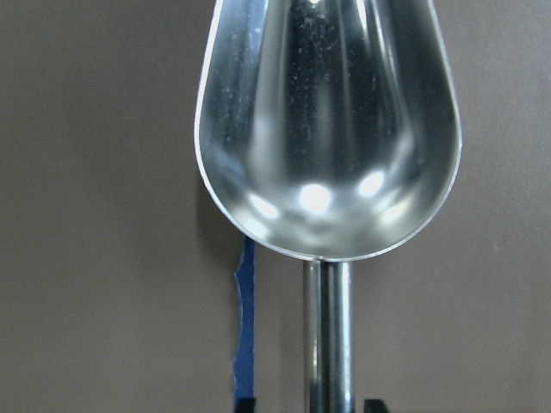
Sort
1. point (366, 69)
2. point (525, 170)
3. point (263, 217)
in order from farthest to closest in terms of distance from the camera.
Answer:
point (525, 170) > point (366, 69) > point (263, 217)

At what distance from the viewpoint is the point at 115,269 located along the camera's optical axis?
0.191 metres

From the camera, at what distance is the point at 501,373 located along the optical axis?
19.9 cm

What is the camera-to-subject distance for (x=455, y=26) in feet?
0.612

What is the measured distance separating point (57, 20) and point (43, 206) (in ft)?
0.283

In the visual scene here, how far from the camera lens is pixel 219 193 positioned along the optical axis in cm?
14.3

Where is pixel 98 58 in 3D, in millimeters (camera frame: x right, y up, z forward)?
(-82, 68, 184)

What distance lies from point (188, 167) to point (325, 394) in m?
0.114

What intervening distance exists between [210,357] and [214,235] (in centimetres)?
6.0

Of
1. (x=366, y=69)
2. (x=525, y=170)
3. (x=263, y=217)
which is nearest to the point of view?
(x=263, y=217)

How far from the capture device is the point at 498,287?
0.642 feet

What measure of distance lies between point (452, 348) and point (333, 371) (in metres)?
0.087

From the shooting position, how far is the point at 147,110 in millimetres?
186

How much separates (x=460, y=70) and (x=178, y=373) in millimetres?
199

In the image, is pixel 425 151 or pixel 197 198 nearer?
pixel 425 151

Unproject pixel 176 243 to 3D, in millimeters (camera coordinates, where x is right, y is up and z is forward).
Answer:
(-48, -19, 191)

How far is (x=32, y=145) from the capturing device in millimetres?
186

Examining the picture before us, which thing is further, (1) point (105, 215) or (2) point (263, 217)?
(1) point (105, 215)

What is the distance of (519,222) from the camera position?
0.636 ft

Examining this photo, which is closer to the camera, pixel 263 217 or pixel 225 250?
pixel 263 217

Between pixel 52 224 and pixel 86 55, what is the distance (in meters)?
0.081

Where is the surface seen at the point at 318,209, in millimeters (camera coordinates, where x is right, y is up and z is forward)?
(16, -2, 154)

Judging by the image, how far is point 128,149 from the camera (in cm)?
18.7
